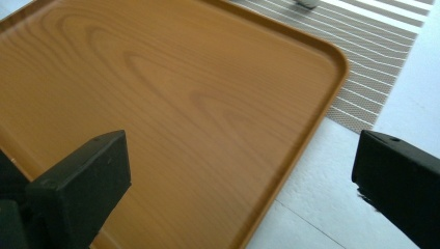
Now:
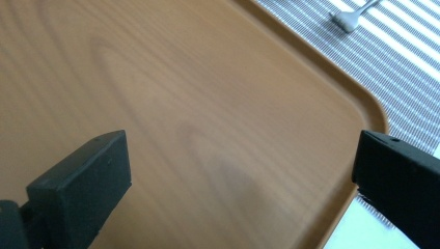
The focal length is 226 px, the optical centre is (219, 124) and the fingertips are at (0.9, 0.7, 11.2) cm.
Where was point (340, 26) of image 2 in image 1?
[304, 6]
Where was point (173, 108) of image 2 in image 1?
[185, 83]
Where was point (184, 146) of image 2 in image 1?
[196, 106]
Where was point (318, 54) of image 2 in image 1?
[286, 27]
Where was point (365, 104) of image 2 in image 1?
[330, 53]
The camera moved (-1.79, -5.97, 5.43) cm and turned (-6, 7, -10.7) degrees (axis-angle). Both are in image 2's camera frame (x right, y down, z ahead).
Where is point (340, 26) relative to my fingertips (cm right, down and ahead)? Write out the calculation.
In image 1: (304, 6)
Lens distortion: small
Without the rotation = (304, 6) rotated by (6, -7, 10.7) degrees = (300, -4)
Shift in x = 300 - 340 = -40 px
Pixels from centre = 300 - 219 = 81 px
Depth = (focal length * move right - pixels from centre * move ahead) / shift = (226 * (-1.79) - 81 * 5.43) / (-40) = (-404.54 - 439.83) / (-40) = -844.37 / (-40) = 21.1 cm
Right of the camera = (x - centre x) * depth / focal length = (340 - 219) * 21.1 / 226 = 11.3 cm
Down from the camera = (y - centre y) * depth / focal length = (26 - 124) * 21.1 / 226 = -9.1 cm
From the fingertips = (right, down, depth) - fingertips = (11.3, -9.1, 21.1) - (0.9, 0.7, 11.2) = (10.4, -9.8, 9.9) cm
Between the fingers? no
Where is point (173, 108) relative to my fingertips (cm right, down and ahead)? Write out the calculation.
In image 1: (185, 83)
Lens distortion: small
Without the rotation = (185, 83) rotated by (6, -7, 10.7) degrees = (166, 48)
Shift in y = 48 - 108 = -60 px
Pixels from centre = 48 - 124 = -76 px
Depth = (focal length * move down - pixels from centre * move ahead) / shift = (226 * (-5.97) - (-76) * 5.43) / (-60) = (-1349.22 - (-412.68)) / (-60) = -936.54 / (-60) = 15.6 cm
Right of the camera = (x - centre x) * depth / focal length = (173 - 219) * 15.6 / 226 = -3.2 cm
Down from the camera = (y - centre y) * depth / focal length = (108 - 124) * 15.6 / 226 = -1.1 cm
From the fingertips = (right, down, depth) - fingertips = (-3.2, -1.1, 15.6) - (0.9, 0.7, 11.2) = (-4.1, -1.8, 4.4) cm
Between the fingers? no
